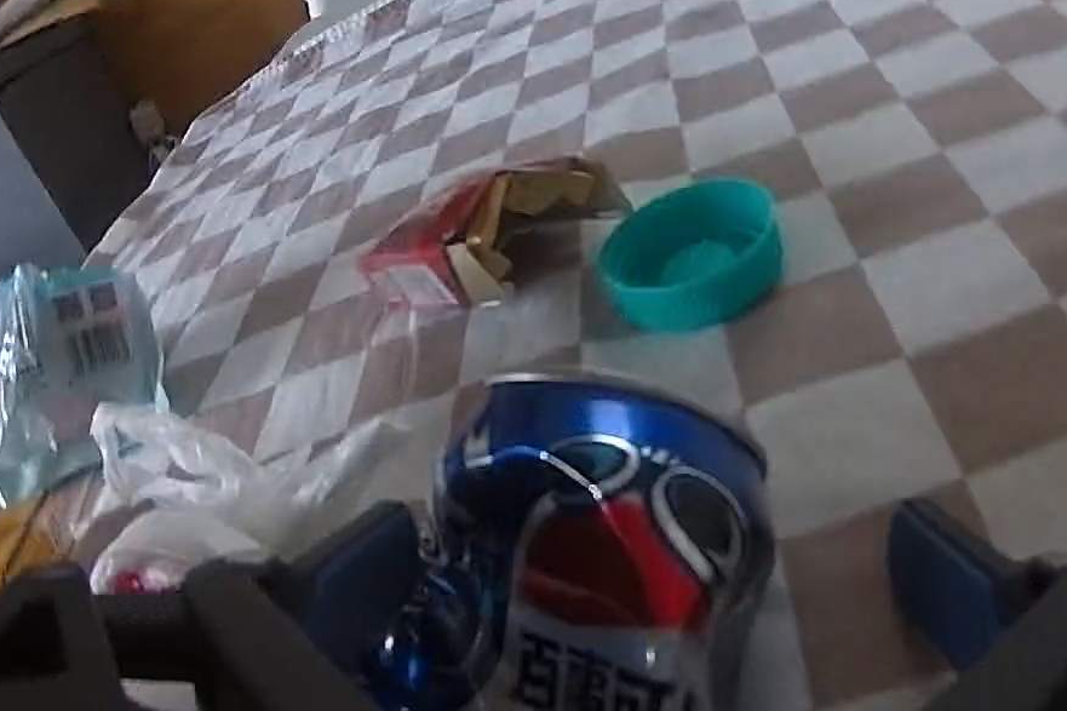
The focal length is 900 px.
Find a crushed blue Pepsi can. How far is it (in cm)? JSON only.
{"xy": [618, 543], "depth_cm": 11.6}
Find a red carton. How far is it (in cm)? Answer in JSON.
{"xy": [472, 240], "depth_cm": 23.7}
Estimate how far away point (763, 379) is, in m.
0.213
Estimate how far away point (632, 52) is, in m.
0.425
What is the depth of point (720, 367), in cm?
22.3
